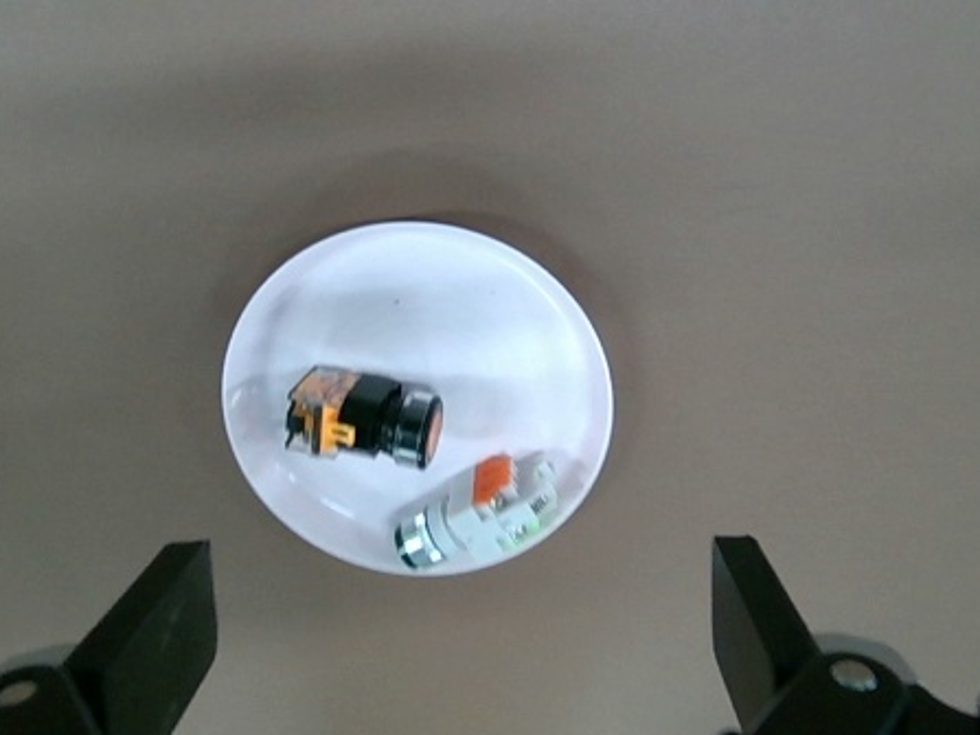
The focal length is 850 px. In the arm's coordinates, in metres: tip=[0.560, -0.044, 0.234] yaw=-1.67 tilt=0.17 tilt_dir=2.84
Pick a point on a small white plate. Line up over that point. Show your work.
Small white plate: at (406, 299)
Spot straight below the gripper: (506, 229)
Gap right in the picture ≈ -0.047 m
Gap up in the picture ≈ -0.034 m
Picture right, in the arm's axes = (cos(yaw), sin(yaw)) = (cos(-1.67), sin(-1.67)) = (-0.099, -0.995)
Picture up, in the arm's axes = (-sin(yaw), cos(yaw)) = (0.995, -0.099)
Move = gap right * picture right + gap up * picture up = -0.047 * (-0.099, -0.995) + (-0.034) * (0.995, -0.099) = (-0.029, 0.050) m
New position = tip + move = (0.560, -0.044) + (-0.029, 0.050) = (0.531, 0.006) m
Distance to move = sqrt((-0.029)^2 + 0.050^2) = 0.058 m
Lined up before moving (within 0.02 m)? 0.058 >= 0.02, so no
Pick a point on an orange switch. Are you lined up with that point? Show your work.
Orange switch: at (362, 417)
Spot straight below the gripper: (506, 229)
Gap right in the picture ≈ -0.063 m
Gap up in the picture ≈ -0.077 m
Picture right, in the arm's axes = (cos(yaw), sin(yaw)) = (cos(-1.67), sin(-1.67)) = (-0.099, -0.995)
Picture up, in the arm's axes = (-sin(yaw), cos(yaw)) = (0.995, -0.099)
Move = gap right * picture right + gap up * picture up = -0.063 * (-0.099, -0.995) + (-0.077) * (0.995, -0.099) = (-0.070, 0.070) m
New position = tip + move = (0.560, -0.044) + (-0.070, 0.070) = (0.490, 0.026) m
Distance to move = sqrt((-0.070)^2 + 0.070^2) = 0.099 m
Lined up (within 0.02 m)? 0.099 >= 0.02, so no
